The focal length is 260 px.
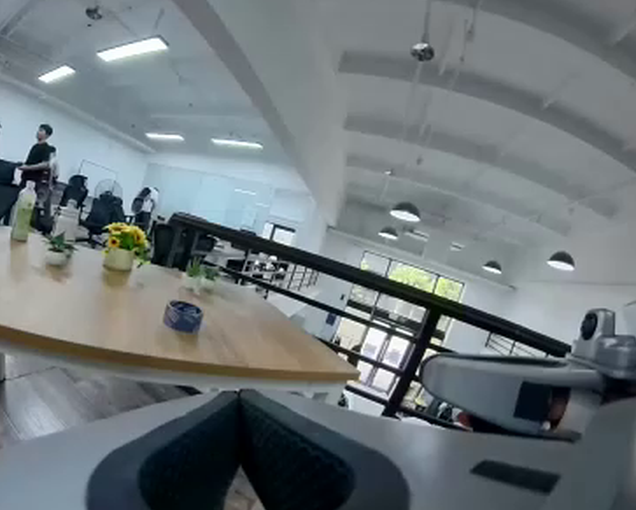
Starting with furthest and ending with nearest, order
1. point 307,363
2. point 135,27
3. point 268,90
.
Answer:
point 135,27 → point 268,90 → point 307,363

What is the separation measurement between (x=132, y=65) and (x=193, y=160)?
241.3cm

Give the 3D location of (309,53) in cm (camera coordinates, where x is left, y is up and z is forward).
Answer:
(-2.7, 207.0, 242.5)

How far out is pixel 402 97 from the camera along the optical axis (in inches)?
144.38

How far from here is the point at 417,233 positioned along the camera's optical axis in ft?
20.276

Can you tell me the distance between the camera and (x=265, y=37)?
1617 mm

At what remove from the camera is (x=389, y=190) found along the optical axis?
604.9 cm

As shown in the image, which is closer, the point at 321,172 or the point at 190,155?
the point at 321,172

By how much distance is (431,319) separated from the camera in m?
1.283

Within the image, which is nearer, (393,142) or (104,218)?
(104,218)

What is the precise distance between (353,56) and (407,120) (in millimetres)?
1359

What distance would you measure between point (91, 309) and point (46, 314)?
0.105 metres

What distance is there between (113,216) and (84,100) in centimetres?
276.3

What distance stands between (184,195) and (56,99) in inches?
132.05

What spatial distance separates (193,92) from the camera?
12.972 feet

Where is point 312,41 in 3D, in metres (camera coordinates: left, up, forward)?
(-0.079, 2.224, 2.416)

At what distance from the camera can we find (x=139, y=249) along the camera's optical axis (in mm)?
768

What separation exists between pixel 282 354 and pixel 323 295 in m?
5.975

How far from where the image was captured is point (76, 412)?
745 millimetres

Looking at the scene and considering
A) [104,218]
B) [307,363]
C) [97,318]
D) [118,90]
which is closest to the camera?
[97,318]

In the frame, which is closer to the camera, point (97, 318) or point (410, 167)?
point (97, 318)

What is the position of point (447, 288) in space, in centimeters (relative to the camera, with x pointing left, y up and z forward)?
(-302.0, -73.7, 620.9)

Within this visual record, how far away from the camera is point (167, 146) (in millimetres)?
5285
